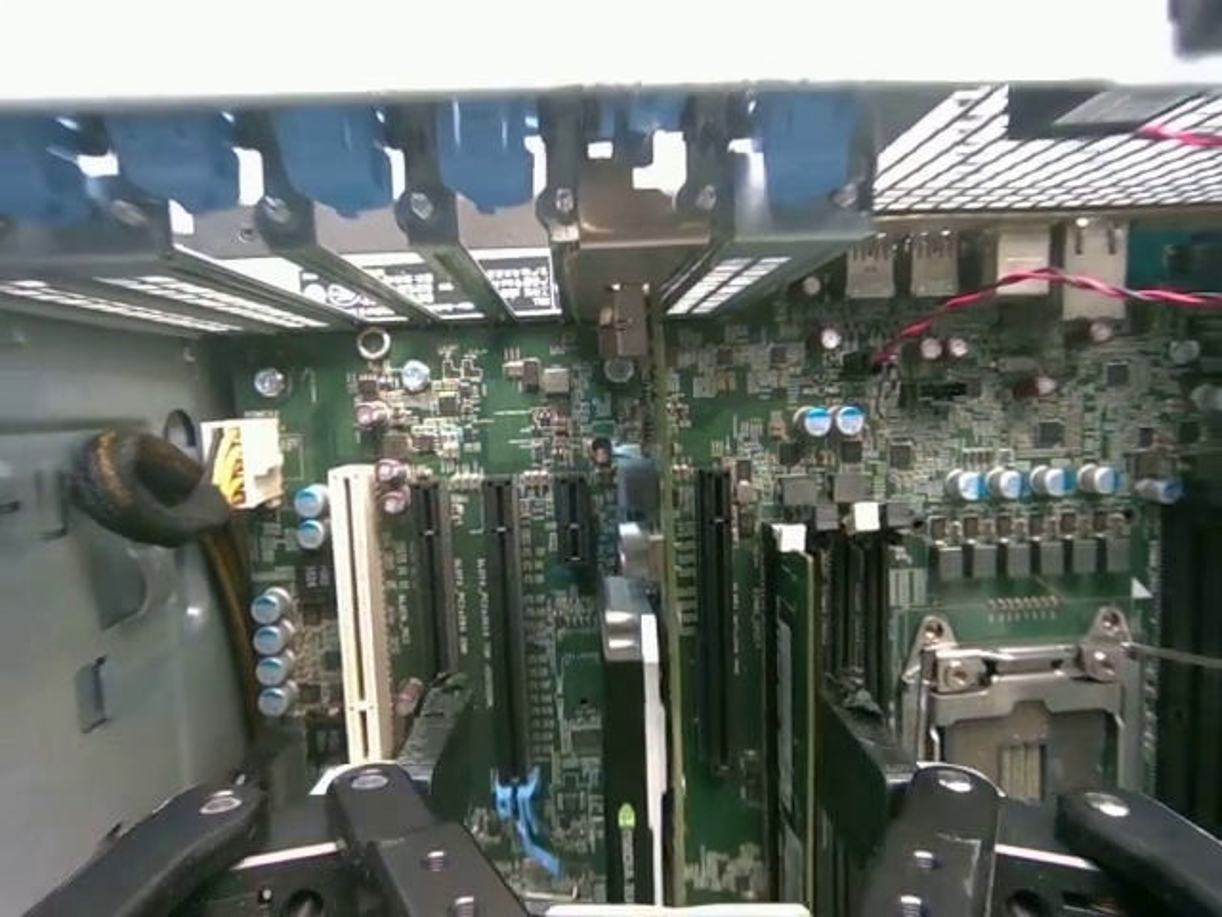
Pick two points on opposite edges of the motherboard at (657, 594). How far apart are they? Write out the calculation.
True size ≈ 26.7 cm
Opposite edges: (269, 633), (1156, 545)
Apparent size = sqrt((1156 - 269)^2 + (633 - 545)^2) = 891 px
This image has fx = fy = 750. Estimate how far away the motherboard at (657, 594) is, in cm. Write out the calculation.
Depth = focal length * true size / apparent size = 750 * 26.7 / 891 = 22.5 cm
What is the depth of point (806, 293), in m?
0.21
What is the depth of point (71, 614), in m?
0.15
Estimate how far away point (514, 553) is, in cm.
21.7
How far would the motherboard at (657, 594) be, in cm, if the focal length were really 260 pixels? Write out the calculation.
Depth = focal length * true size / apparent size = 260 * 26.7 / 891 = 7.8 cm
